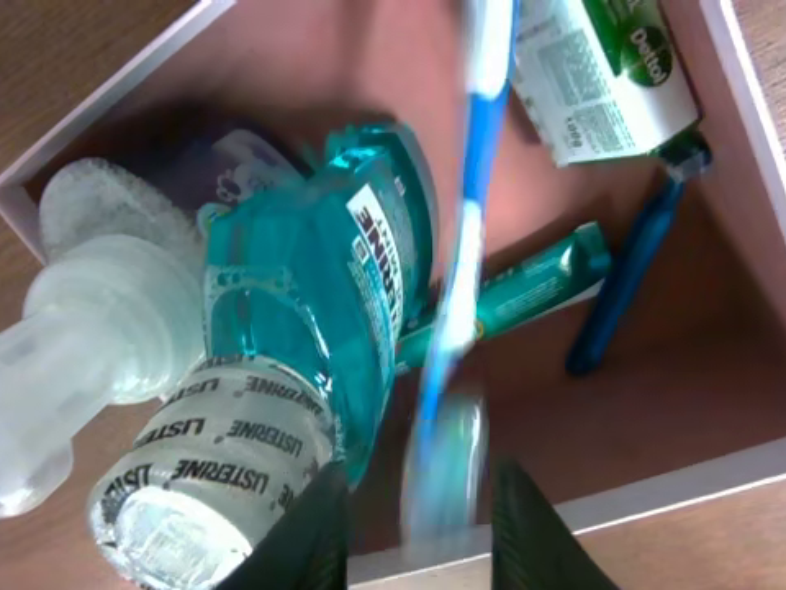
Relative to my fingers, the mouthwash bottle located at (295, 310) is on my left.
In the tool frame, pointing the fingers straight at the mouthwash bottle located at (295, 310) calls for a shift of 2.2 centimeters left and 2.4 centimeters up.
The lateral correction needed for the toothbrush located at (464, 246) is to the right.
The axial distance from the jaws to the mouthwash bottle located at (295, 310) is 2.3 centimeters.
